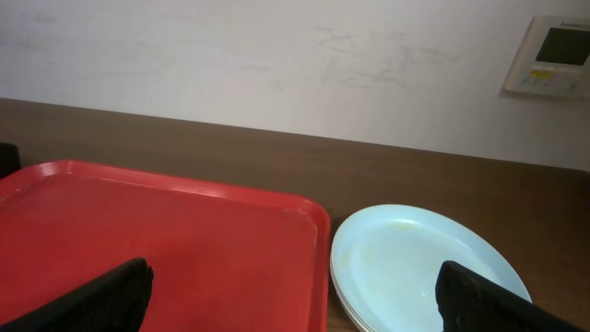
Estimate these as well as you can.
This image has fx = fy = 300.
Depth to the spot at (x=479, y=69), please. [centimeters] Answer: Depth: 52.0 centimeters.
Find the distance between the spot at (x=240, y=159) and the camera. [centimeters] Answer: Somewhere near 50.0 centimeters.
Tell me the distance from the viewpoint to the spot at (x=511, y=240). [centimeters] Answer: 38.2 centimeters or so.
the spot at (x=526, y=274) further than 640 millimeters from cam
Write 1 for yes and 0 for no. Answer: 0
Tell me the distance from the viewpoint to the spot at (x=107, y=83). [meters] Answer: About 0.611 meters.
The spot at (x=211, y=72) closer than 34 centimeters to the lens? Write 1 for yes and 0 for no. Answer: 0
